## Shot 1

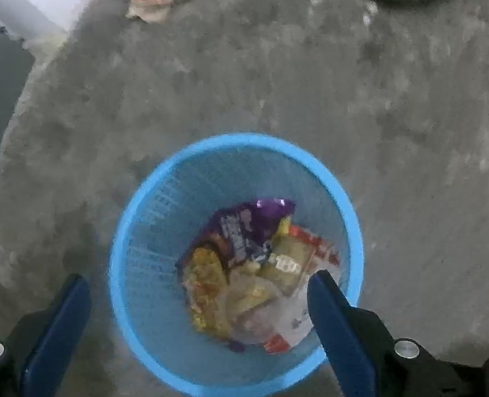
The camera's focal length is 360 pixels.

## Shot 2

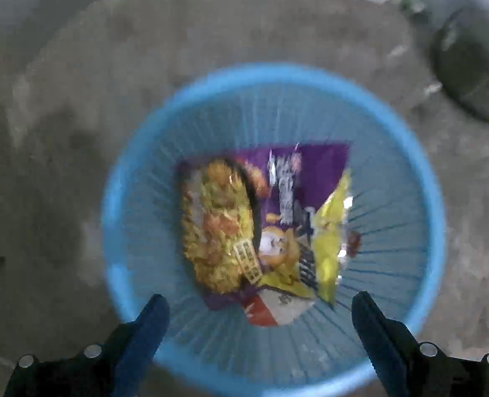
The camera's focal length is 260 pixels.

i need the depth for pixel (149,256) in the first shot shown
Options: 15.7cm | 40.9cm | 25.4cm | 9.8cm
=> 40.9cm
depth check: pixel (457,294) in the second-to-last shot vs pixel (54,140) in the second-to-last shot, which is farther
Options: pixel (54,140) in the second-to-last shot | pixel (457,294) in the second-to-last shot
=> pixel (54,140) in the second-to-last shot
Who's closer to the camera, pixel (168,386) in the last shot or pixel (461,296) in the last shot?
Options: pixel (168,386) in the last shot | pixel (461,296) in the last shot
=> pixel (461,296) in the last shot
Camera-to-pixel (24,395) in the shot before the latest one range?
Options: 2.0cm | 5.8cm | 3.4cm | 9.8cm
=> 5.8cm
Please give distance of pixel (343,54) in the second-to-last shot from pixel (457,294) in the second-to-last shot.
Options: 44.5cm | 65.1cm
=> 44.5cm
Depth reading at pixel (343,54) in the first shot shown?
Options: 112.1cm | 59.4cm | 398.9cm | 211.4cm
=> 59.4cm
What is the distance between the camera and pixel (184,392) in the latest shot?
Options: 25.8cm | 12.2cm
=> 25.8cm
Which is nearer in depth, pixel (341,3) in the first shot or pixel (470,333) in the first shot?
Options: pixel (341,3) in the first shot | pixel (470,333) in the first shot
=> pixel (470,333) in the first shot
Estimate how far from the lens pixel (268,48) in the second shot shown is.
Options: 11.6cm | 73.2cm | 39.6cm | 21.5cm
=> 21.5cm
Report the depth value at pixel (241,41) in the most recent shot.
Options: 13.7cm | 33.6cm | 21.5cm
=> 21.5cm
